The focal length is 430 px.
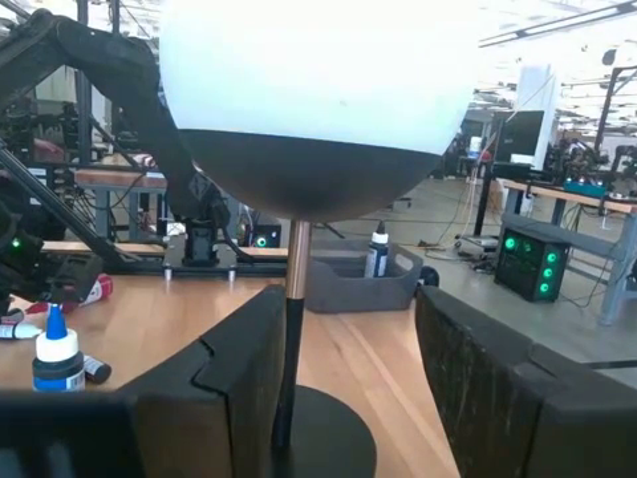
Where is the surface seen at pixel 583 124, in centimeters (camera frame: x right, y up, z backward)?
(248.1, 107.8, -401.7)

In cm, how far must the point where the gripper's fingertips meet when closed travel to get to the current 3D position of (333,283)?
53.4

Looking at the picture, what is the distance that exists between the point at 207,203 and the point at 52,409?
70.9cm

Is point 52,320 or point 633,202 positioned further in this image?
point 633,202

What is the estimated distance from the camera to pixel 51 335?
1.030 ft

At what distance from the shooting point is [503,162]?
3.89 metres

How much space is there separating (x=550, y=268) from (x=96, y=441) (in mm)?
3951

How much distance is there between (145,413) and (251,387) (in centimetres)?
3.7

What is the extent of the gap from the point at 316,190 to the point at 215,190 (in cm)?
53.8

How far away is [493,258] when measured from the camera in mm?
4221

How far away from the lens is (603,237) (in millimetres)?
3657

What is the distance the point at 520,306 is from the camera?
3.30 m

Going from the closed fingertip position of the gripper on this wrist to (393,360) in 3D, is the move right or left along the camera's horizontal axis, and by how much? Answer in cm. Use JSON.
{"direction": "right", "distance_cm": 8.6}

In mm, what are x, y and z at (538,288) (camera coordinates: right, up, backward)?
(1793, -407, -3506)

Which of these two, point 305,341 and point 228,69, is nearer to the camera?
point 228,69

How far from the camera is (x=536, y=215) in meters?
4.13

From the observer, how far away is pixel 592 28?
14.244 feet

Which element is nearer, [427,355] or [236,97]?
[427,355]

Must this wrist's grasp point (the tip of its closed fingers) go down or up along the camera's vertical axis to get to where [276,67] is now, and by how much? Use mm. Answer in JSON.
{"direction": "up", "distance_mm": 96}

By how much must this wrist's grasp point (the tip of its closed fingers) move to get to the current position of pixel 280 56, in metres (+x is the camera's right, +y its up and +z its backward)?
(-0.025, 0.100, -0.080)

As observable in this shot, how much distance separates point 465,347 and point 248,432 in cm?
4.1

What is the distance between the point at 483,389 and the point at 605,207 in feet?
11.80

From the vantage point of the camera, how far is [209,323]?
58.2 cm

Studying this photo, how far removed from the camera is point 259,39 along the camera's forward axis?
0.19m

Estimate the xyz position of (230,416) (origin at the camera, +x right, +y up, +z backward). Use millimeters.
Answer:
(-13, -27, -64)

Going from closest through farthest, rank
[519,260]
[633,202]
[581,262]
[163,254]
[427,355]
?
[427,355]
[163,254]
[633,202]
[519,260]
[581,262]

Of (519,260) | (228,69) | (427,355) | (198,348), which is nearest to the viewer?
(198,348)
